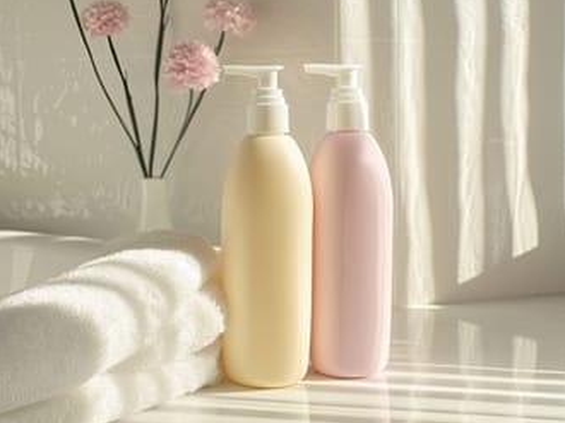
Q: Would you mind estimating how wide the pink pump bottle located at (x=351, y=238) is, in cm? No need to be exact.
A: approximately 5 centimeters
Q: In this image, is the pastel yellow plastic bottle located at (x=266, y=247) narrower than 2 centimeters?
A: no
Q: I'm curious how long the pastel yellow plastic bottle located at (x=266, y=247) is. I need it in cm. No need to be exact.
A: approximately 20 centimeters
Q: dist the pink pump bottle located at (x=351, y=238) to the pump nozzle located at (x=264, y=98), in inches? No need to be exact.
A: approximately 4 inches
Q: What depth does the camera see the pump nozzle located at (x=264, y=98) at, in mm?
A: approximately 989 millimeters
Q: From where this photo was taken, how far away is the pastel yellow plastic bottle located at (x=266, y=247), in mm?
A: approximately 969 millimeters
